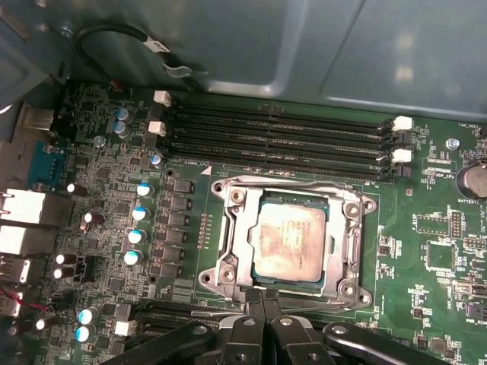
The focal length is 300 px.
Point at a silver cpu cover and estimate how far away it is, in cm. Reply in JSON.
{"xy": [284, 242], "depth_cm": 17.6}
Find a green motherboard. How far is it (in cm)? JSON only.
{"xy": [424, 236], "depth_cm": 18.3}
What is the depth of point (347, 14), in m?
0.123
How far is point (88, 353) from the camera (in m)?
0.174
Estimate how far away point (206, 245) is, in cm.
18.4
